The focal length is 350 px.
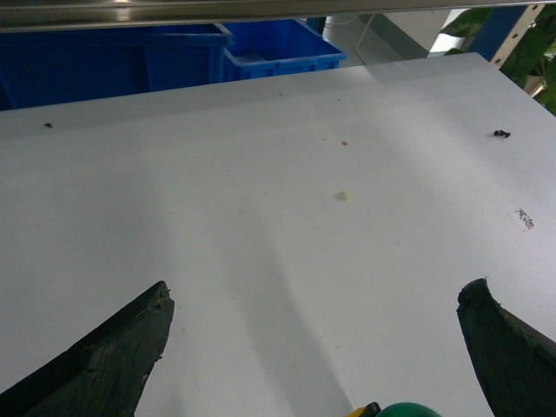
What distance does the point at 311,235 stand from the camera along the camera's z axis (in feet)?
0.818

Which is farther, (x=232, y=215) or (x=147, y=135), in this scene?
(x=147, y=135)

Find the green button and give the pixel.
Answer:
(408,410)

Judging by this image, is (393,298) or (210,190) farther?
(210,190)

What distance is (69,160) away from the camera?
25.3 centimetres

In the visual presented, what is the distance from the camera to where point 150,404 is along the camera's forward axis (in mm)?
175

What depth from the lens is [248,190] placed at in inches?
10.41

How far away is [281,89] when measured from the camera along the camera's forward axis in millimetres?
346

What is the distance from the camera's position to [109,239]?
22.3 centimetres

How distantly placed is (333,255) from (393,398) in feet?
0.306

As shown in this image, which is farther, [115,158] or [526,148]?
[526,148]

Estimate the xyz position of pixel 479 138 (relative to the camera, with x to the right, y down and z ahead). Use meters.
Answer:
(0.198, -0.080, 0.353)

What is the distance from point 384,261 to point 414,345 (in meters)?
0.058

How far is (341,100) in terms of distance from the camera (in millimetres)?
352

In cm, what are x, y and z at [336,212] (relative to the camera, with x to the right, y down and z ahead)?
(4.0, -0.3, 26.6)

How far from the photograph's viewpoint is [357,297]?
8.94 inches

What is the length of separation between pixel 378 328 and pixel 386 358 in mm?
18

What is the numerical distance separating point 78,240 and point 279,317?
13.6 centimetres
